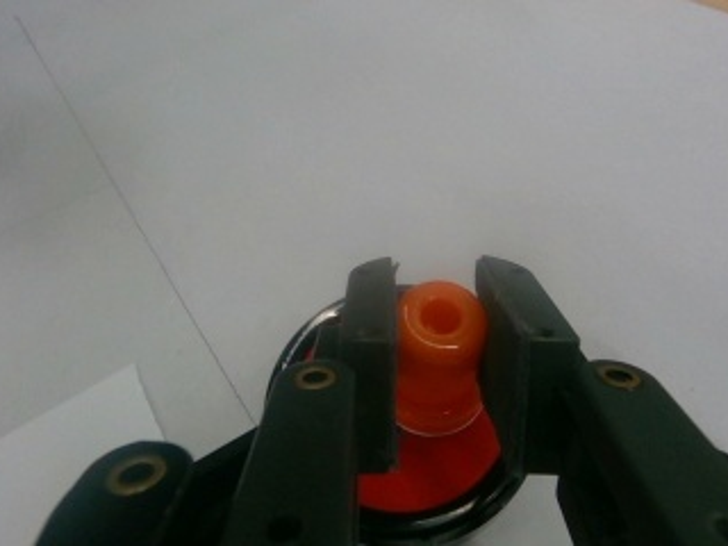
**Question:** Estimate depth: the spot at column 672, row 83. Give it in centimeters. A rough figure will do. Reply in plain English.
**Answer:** Estimated at 21 centimeters.

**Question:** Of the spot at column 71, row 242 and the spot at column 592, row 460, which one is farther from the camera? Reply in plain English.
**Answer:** The farther one is the spot at column 71, row 242.

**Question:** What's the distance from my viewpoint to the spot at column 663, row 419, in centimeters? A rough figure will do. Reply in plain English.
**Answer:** Roughly 6 centimeters.

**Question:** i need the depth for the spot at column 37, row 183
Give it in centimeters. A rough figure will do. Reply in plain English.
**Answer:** Looks like 21 centimeters.

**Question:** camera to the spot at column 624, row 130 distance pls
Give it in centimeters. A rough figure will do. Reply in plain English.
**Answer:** It's 20 centimeters away.

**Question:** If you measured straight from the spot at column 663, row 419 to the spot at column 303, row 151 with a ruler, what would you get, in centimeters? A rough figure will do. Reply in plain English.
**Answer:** Close to 18 centimeters.

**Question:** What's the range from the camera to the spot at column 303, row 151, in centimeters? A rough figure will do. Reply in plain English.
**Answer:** It's about 21 centimeters away.

